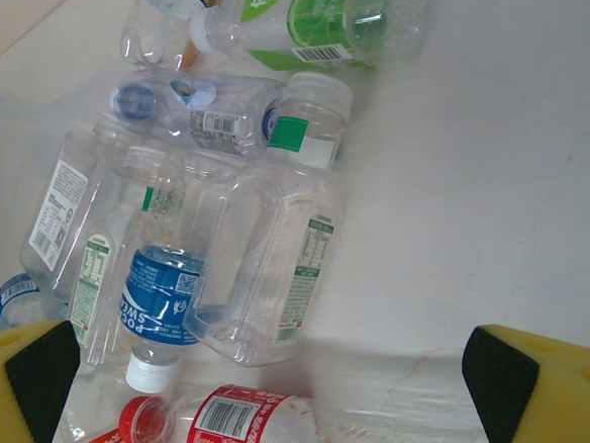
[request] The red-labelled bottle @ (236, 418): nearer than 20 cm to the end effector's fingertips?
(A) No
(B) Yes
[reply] B
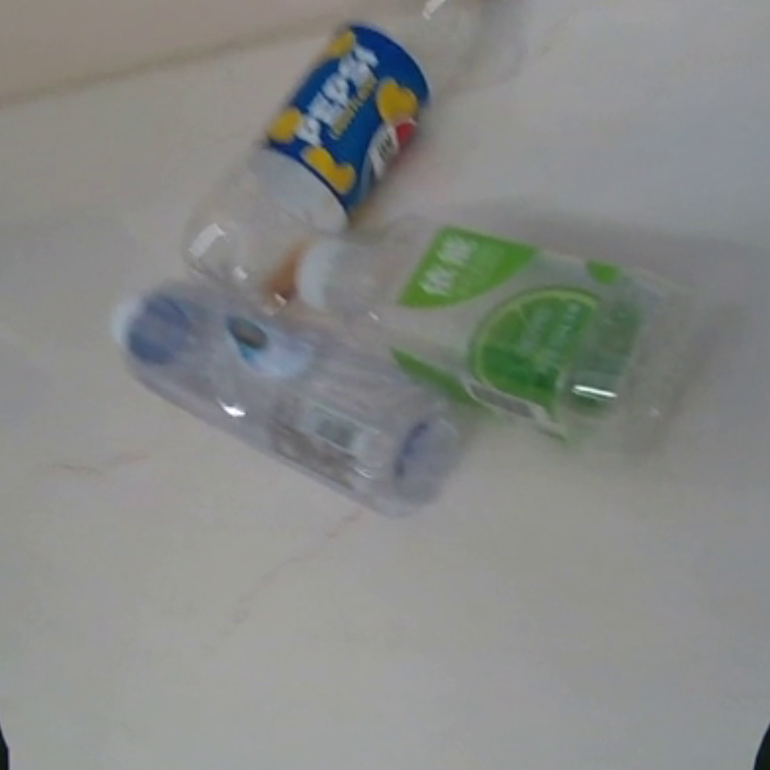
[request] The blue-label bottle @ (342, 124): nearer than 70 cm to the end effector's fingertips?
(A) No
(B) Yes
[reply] B
